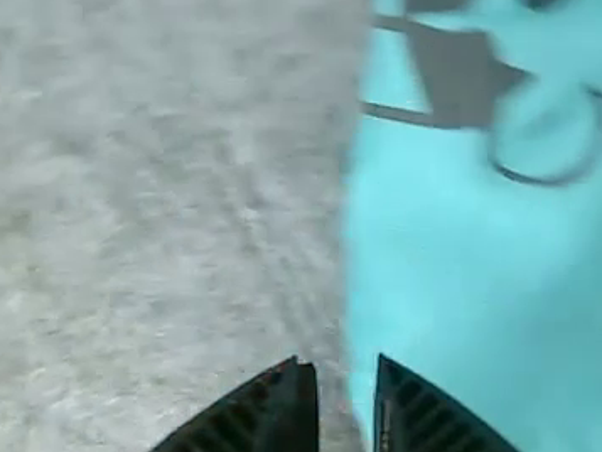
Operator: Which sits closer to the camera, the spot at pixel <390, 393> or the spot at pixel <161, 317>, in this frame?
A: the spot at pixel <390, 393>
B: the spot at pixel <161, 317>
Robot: A: the spot at pixel <390, 393>
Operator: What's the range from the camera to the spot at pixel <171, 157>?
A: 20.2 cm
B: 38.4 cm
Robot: A: 20.2 cm
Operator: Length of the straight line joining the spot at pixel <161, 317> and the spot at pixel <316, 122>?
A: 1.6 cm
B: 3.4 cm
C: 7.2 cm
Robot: C: 7.2 cm
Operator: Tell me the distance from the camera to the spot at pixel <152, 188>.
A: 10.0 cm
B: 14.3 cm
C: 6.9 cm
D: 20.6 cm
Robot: D: 20.6 cm
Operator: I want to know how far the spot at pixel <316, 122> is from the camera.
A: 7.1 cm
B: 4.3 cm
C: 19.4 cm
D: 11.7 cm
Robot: C: 19.4 cm
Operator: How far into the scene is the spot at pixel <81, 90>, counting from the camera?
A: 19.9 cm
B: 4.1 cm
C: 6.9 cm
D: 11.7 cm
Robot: A: 19.9 cm
